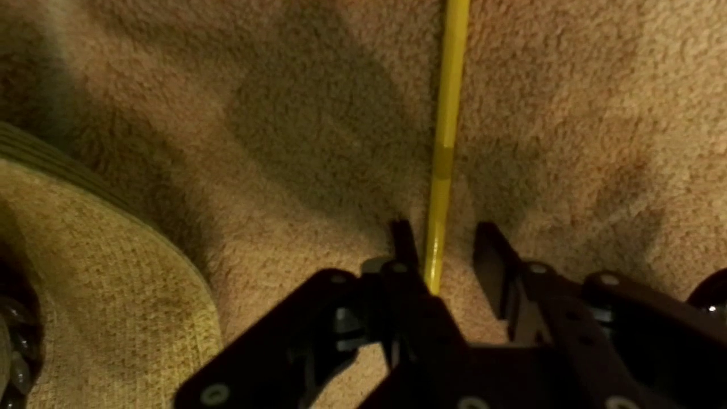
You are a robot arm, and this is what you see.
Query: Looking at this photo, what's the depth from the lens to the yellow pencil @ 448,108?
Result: around 14.0 centimeters
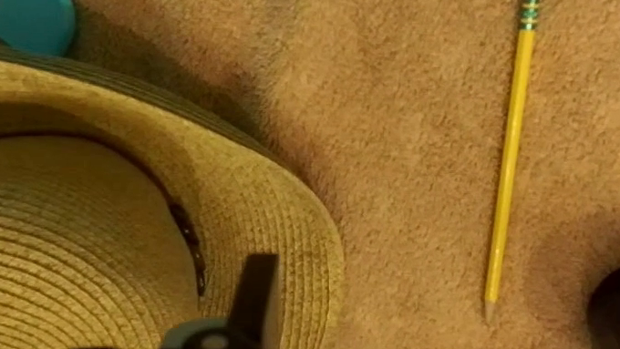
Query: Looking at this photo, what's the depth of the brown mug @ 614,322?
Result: around 31.3 centimeters
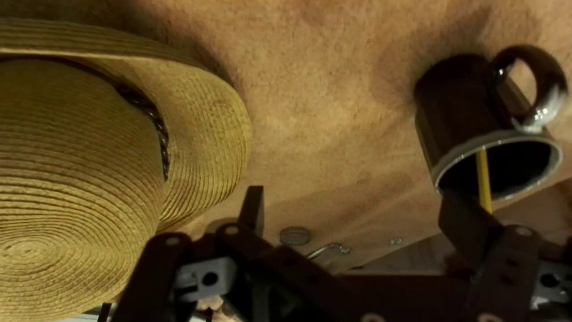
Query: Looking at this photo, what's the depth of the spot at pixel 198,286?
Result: around 11.3 centimeters
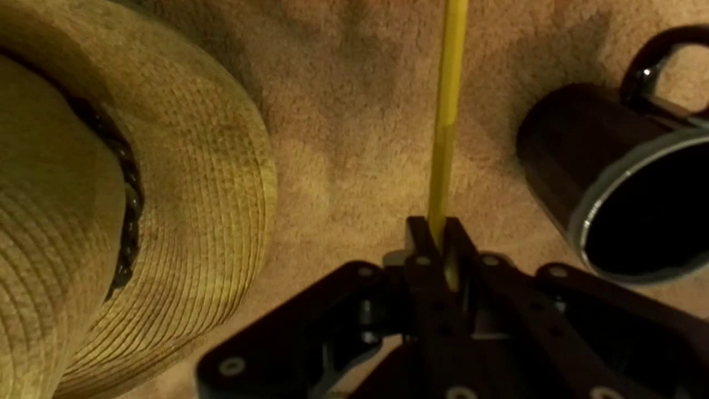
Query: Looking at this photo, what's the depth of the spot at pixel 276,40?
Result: around 19.4 centimeters
